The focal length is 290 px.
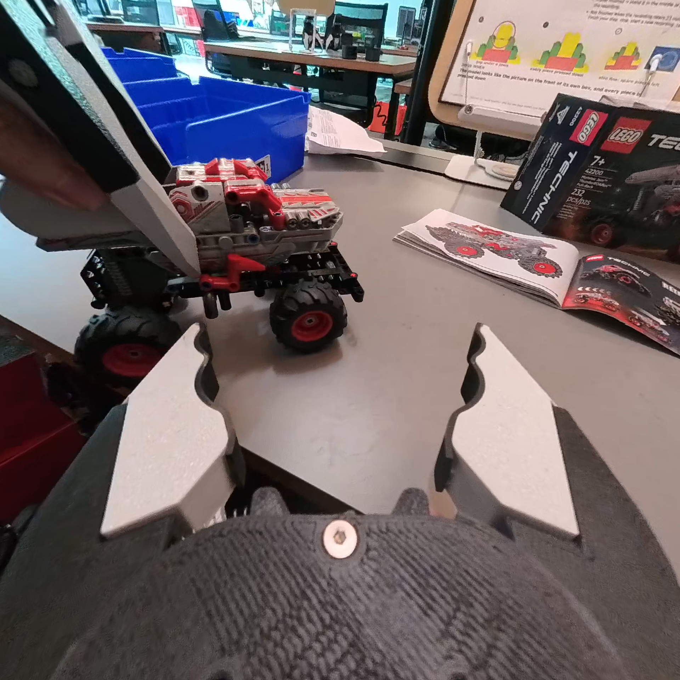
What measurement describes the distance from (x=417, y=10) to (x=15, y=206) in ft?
21.158

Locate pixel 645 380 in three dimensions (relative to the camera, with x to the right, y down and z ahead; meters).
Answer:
(0.248, 0.033, 0.232)

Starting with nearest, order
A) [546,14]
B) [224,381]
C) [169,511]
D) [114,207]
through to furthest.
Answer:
[169,511]
[114,207]
[224,381]
[546,14]

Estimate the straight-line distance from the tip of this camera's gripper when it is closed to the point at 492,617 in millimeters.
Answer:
126

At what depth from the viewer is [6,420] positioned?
0.573 m

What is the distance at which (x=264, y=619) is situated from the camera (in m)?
0.041

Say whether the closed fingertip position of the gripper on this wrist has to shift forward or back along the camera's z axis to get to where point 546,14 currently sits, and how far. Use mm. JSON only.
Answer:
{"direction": "forward", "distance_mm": 233}

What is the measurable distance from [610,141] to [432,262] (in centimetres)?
23.4

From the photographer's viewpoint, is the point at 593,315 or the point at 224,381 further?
the point at 593,315

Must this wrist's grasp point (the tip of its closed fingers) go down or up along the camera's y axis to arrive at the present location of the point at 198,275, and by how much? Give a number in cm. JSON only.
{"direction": "up", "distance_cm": 2.4}

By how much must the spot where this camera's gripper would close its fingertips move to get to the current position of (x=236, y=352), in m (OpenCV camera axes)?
(-0.081, 0.024, 0.070)

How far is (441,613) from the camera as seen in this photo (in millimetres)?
42

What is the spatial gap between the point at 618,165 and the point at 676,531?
0.374m

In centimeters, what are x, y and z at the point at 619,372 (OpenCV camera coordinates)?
(23.1, 2.7, 23.6)

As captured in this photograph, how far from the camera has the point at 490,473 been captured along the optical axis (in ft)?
0.210

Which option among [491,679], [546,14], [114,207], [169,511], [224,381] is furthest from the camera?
[546,14]

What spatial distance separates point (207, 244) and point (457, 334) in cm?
20.8

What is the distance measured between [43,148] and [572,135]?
491mm

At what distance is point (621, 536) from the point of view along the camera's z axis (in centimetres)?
5.4

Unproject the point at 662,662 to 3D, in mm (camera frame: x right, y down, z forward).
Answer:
(46, 46, 41)

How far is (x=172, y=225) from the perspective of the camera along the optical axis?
5.48 inches

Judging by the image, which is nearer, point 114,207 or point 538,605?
point 538,605

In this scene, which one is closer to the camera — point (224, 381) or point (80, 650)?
point (80, 650)

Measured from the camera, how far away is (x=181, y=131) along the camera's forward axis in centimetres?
47.5

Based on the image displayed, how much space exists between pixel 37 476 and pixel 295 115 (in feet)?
2.963

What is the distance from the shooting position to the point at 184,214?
15.5 cm

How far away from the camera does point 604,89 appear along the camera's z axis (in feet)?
1.254
